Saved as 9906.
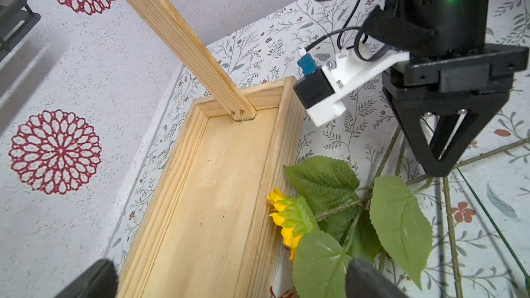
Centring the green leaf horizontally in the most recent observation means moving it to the left.
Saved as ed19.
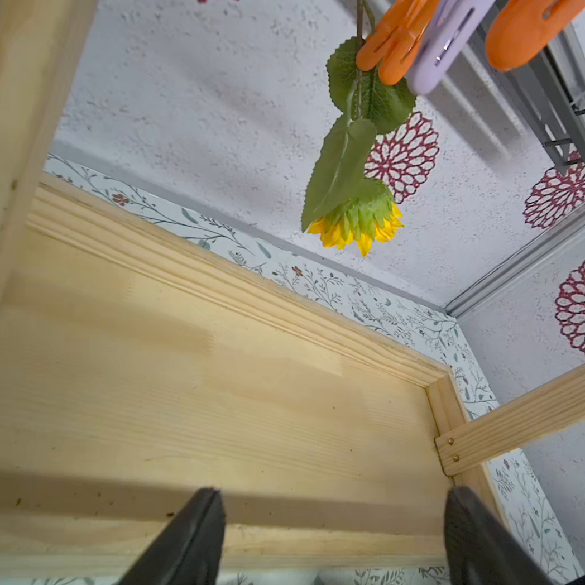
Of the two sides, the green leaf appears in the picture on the right.
